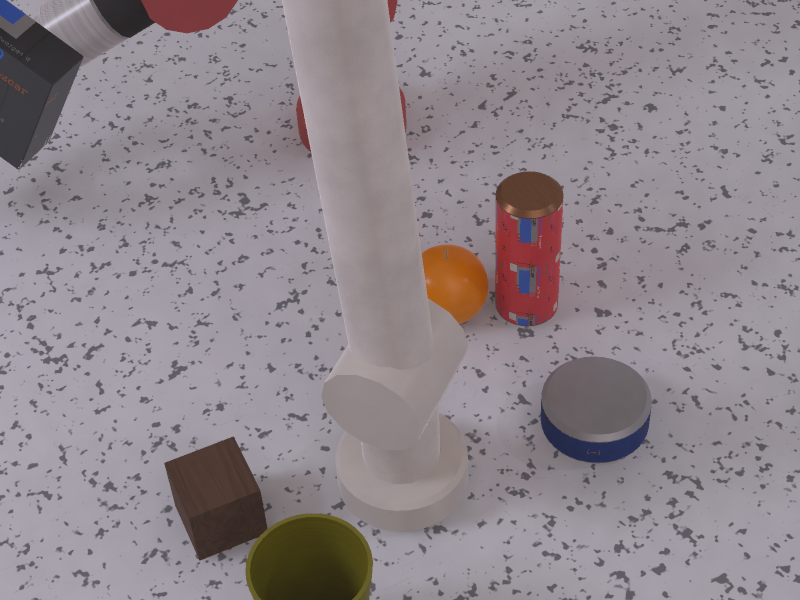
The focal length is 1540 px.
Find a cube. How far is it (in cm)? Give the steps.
Location: (216, 497)
Opposite edges: (198, 450), (236, 545)
Span in the image = √((236 - 198)² + (545 - 450)²) = 102 px
Physical span ≈ 7.7 cm
Depth = focal length × physical span / span in the image = 1540 × 7.7 / 102 = 116.3 cm
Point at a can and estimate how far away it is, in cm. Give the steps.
Location: (595, 409)
Opposite edges: (541, 407), (650, 412)
Span in the image = √((650 - 541)² + (412 - 407)²) = 109 px
Physical span ≈ 8.3 cm
Depth = focal length × physical span / span in the image = 1540 × 8.3 / 109 = 117.3 cm
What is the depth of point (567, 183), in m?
1.402
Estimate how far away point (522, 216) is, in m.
1.189
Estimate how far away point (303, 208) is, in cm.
139.4
